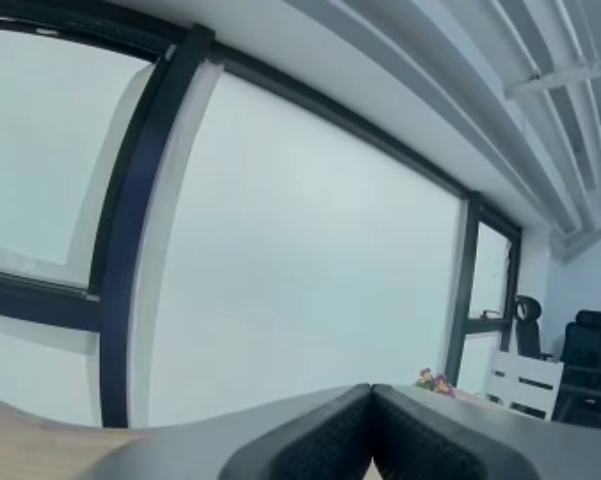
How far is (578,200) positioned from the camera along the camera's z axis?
54.64 inches

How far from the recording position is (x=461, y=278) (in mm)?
1387

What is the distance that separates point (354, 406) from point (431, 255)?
4.635 ft

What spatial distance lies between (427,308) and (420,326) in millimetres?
107

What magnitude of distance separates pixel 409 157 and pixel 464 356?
1.314m

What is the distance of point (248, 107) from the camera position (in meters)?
0.928

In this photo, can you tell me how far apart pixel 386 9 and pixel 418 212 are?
3.024 feet

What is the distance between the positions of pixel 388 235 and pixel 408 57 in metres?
0.753

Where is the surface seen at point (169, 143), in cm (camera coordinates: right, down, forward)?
(-39.4, -28.6, 77.5)

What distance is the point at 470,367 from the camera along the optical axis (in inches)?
57.72

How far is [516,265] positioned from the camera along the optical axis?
175.2cm

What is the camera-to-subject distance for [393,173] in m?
1.215

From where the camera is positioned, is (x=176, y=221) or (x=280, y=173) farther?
(x=280, y=173)

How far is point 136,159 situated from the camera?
0.692 m

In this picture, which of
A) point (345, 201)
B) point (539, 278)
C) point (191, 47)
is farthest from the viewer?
point (539, 278)

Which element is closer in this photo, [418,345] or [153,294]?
[153,294]

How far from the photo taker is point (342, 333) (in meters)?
1.082

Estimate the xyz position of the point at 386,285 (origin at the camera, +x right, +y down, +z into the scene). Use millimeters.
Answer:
(397, 212, 1186)

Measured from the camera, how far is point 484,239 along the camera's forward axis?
1570 mm

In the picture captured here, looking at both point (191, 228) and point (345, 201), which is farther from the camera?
point (345, 201)

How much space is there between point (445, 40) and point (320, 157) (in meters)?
0.660

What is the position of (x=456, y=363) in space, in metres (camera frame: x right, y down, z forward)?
(0.891, 0.735, 1.299)

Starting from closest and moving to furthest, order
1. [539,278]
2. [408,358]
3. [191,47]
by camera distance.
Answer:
[191,47]
[408,358]
[539,278]
